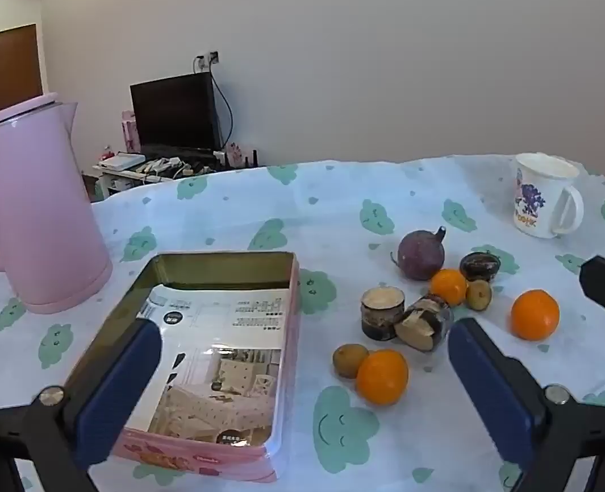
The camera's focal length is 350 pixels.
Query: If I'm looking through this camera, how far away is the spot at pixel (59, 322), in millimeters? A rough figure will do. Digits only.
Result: 300
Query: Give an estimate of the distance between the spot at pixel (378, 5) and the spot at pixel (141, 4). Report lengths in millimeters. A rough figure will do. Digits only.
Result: 1668
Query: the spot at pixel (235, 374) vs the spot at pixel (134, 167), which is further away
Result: spot at pixel (134, 167)
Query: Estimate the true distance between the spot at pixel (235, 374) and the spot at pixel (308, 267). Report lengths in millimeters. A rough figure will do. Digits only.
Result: 158
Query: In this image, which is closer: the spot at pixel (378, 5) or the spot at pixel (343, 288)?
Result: spot at pixel (343, 288)
